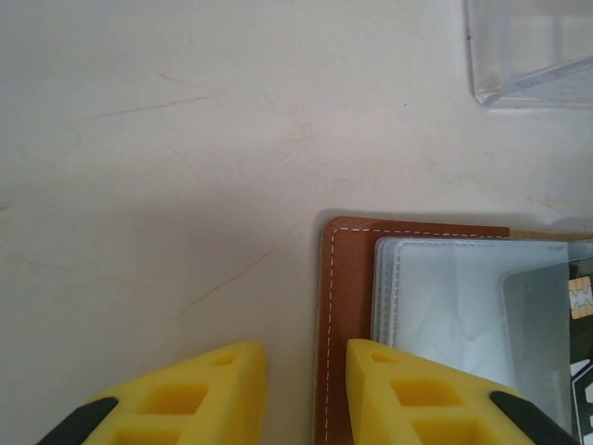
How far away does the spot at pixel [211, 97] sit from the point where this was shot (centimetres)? That's 8.8 centimetres.
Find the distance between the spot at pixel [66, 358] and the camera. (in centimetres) The camera is 8.0 centimetres from the spot at pixel [66, 358].
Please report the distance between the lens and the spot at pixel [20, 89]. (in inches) 3.1 inches.
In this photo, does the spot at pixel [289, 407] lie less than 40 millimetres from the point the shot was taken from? no
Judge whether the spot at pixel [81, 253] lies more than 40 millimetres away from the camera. yes
